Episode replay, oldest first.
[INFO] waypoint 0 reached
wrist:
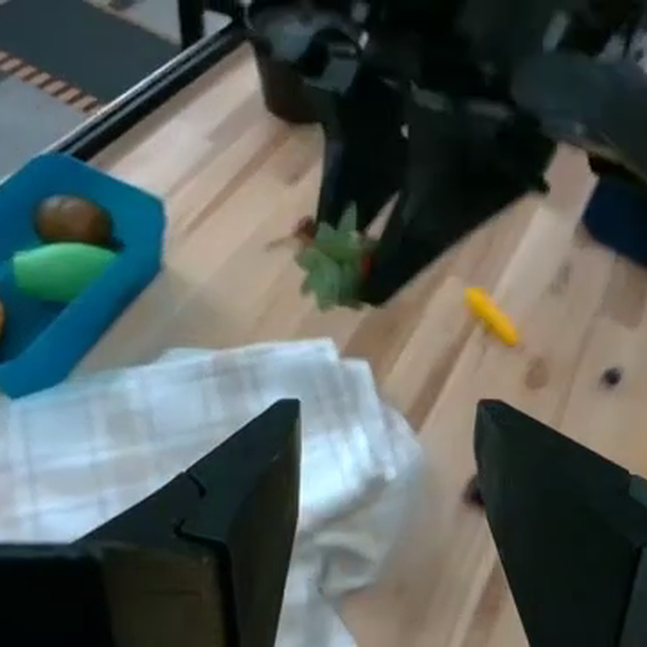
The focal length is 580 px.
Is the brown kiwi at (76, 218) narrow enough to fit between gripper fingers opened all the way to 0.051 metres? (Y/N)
Y.
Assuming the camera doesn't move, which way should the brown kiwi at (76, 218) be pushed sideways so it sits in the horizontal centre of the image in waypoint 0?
Right.
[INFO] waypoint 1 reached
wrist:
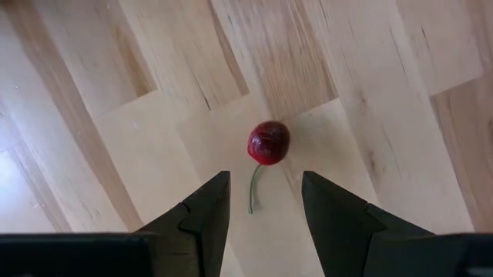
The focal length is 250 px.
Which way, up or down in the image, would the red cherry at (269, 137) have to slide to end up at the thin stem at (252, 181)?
Down.
